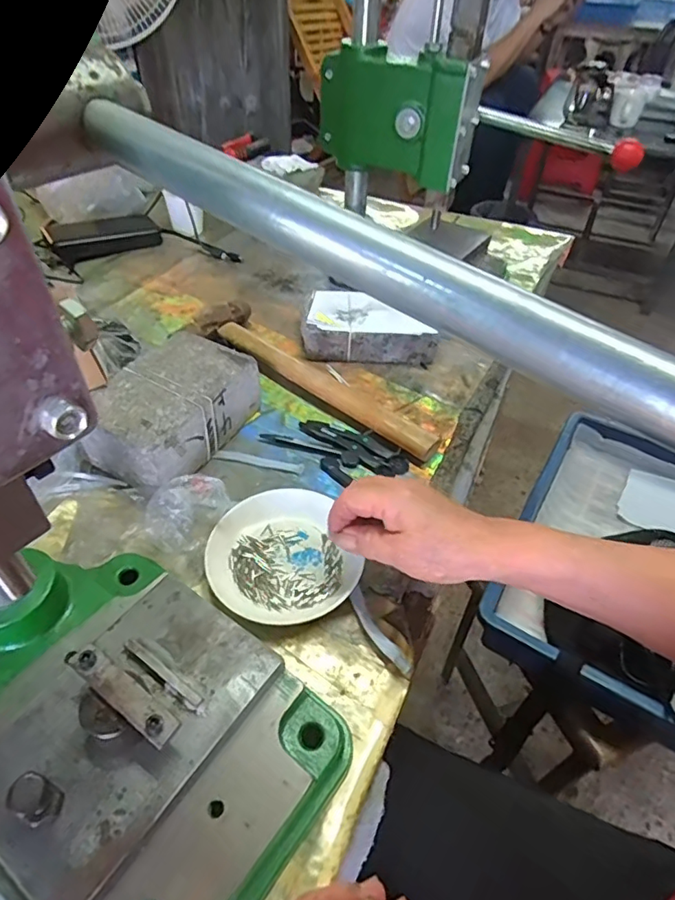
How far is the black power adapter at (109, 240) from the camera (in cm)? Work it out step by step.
Opposite edges: (49, 247), (162, 235)
Physical size ≈ 16.9 cm
Apparent size = √((162 - 49)² + (247 - 235)²) = 114 px
Focal length ≈ 530 px
Distance = focal length · physical size / apparent size = 530 · 16.9 / 114 = 78.6 cm
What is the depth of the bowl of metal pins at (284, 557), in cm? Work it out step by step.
Opposite edges: (203, 562), (364, 562)
Physical size ≈ 12.6 cm
Apparent size = 364 - 203 = 161 px
Distance = focal length · physical size / apparent size = 530 · 12.6 / 161 = 41.5 cm
